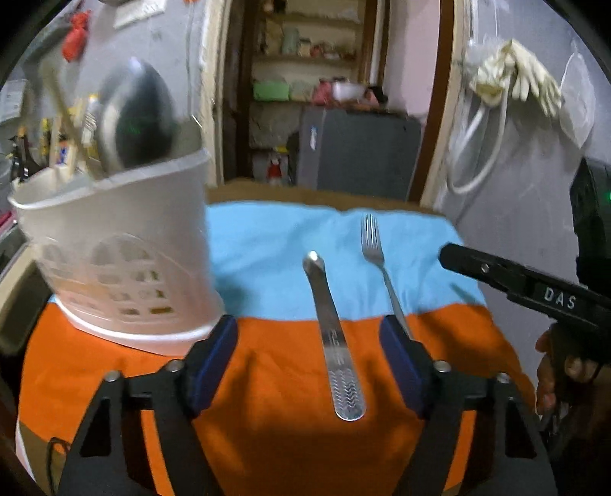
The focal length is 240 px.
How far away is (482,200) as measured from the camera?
589mm

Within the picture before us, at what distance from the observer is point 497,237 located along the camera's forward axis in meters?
0.532

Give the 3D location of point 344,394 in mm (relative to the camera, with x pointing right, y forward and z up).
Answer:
(25, 134, -90)

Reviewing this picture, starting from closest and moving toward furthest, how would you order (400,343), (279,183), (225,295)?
(400,343) → (225,295) → (279,183)

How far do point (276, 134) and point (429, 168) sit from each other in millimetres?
1317

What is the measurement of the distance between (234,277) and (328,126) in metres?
0.846

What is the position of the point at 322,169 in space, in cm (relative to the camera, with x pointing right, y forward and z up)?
(6.7, 95.3, 37.6)

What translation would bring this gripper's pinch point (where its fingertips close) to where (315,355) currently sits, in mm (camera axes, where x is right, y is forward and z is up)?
(6, 26, -35)

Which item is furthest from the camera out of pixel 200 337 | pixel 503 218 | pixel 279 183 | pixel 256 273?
pixel 279 183

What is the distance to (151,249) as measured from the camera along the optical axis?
0.090 metres

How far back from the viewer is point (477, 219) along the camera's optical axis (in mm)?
622

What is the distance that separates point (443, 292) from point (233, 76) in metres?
1.268

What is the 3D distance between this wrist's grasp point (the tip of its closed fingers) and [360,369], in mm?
62

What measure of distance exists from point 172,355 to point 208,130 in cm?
57.2

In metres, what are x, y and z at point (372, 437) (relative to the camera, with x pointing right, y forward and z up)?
(0.040, 0.109, -0.112)

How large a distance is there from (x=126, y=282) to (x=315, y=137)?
1.006 meters

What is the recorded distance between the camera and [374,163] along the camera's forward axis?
970mm

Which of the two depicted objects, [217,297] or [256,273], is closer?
[217,297]

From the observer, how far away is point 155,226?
85mm

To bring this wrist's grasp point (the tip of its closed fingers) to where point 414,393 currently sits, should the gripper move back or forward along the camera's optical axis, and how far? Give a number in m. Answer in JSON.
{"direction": "back", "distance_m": 0.064}

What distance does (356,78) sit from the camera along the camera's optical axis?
4.548 feet

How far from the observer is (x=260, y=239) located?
0.239 metres

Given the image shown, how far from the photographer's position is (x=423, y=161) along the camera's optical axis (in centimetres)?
70.6

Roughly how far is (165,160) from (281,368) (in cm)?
14.0

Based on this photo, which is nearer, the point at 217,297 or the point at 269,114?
the point at 217,297

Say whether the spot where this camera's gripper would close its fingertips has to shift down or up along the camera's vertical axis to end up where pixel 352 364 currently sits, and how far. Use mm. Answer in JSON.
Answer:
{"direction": "down", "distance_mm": 42}
